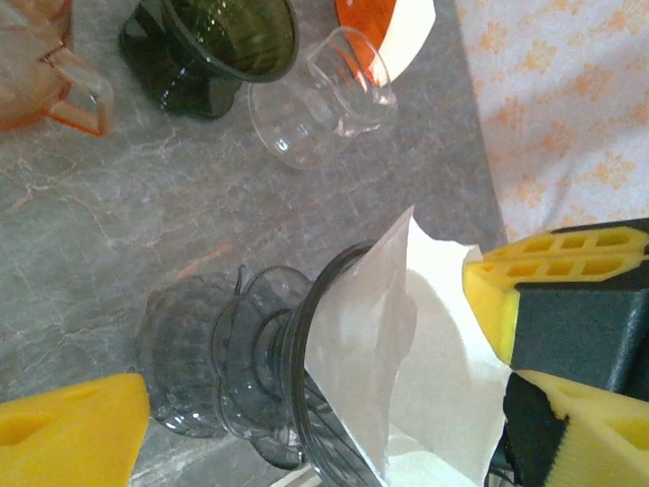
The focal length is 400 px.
Measure the surface at (x=529, y=187) to the surface at (x=575, y=99), straight line. Tell me briefly. Around 0.152 m.
Measure the surface at (x=79, y=165) to the surface at (x=626, y=380), straight line. Tell me briefly. Around 0.298 m.
Measure the surface at (x=444, y=167) to the surface at (x=420, y=471), straight line. Tell me briefly. Around 0.496 m.
